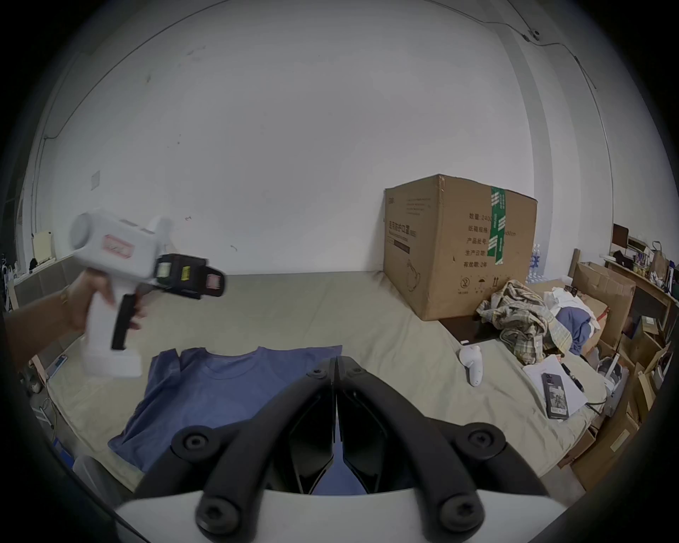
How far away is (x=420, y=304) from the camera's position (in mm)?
691

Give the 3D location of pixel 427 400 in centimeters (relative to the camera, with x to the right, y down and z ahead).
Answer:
(18.8, 27.5, 34.8)

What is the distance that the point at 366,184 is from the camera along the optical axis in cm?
106.8

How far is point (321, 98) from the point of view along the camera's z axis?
2.881ft

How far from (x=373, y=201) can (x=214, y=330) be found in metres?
1.01

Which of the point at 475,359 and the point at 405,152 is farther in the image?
the point at 405,152

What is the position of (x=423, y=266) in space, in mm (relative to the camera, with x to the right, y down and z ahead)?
(297, -21, 669)

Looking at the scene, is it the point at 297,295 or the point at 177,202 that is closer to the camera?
the point at 297,295

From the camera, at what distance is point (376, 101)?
2.927ft

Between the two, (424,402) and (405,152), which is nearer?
(424,402)

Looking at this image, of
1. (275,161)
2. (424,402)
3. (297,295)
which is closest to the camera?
(424,402)

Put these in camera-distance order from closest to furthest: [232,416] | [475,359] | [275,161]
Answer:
[232,416], [475,359], [275,161]

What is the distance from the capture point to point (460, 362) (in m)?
0.44

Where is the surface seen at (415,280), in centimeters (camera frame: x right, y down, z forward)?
(29.4, 3.4, 74.6)

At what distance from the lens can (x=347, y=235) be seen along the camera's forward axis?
1160 mm

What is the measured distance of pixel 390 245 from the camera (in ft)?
3.51

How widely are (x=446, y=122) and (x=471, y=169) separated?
351mm

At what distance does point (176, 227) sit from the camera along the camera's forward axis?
3.468 feet

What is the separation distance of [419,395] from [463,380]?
0.13 meters

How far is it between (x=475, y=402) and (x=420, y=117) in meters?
1.39

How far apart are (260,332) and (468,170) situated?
4.806ft

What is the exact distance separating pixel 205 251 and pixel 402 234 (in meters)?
1.19

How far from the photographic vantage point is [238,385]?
37.9cm
